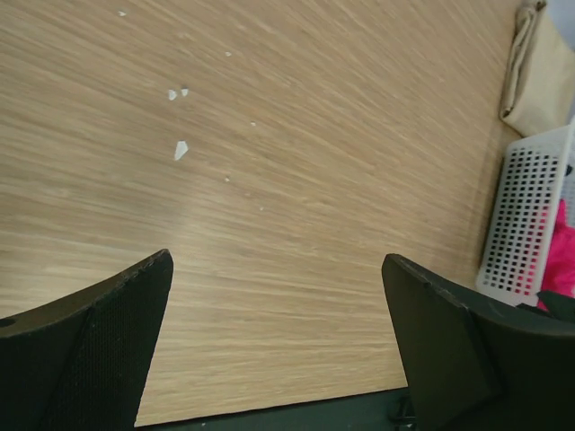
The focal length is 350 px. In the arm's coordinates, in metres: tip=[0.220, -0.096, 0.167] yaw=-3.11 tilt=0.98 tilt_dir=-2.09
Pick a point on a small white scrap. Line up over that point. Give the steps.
Small white scrap: at (182, 148)
Spot straight below the gripper: (157, 226)
Error right in the picture: about 0.021 m
Error up in the picture: about 0.060 m
Picture right, in the arm's axes = (cos(yaw), sin(yaw)) = (cos(-3.11), sin(-3.11)) = (-1.000, -0.032)
Picture up, in the arm's axes = (-sin(yaw), cos(yaw)) = (0.032, -1.000)
Move = error right * picture right + error up * picture up = 0.021 * (-1.000, -0.032) + 0.060 * (0.032, -1.000) = (-0.019, -0.061) m
Goal = tip + move = (0.220, -0.096) + (-0.019, -0.061) = (0.201, -0.157) m
Distance to move = sqrt((-0.019)^2 + (-0.061)^2) = 0.064 m
Already lined up (within 0.02 m)? 0.064 >= 0.02, so no
